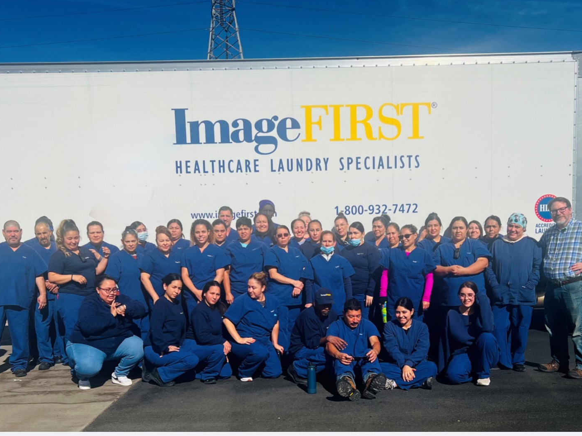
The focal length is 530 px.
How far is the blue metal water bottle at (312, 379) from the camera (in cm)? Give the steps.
Edge pixels: (311, 362), (311, 394)
Real size: about 30.3 cm
Size in pixels = 394 - 362 = 32 px
Distance = focal length * real size / size in pixels = 530 * 30.3 / 32 = 501.8 cm
